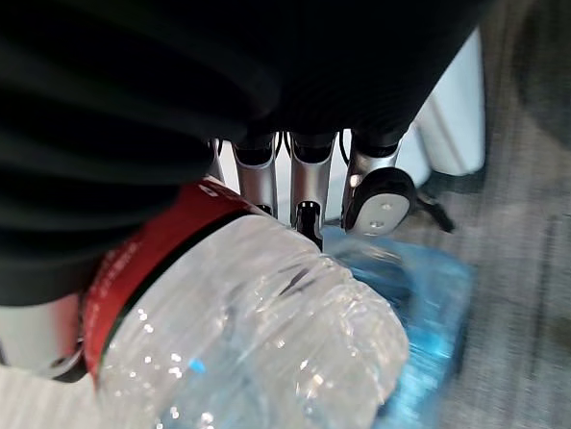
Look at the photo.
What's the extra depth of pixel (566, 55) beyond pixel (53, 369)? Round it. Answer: 45 cm
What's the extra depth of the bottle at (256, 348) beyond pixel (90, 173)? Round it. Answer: 2 cm
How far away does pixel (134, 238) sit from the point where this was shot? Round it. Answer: 8 cm
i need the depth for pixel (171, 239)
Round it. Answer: 8 cm
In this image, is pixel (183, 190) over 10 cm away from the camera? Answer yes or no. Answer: no
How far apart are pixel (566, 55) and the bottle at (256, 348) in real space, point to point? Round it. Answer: 77 cm
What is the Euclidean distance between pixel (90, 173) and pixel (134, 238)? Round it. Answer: 3 cm
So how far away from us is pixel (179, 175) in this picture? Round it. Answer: 6 cm
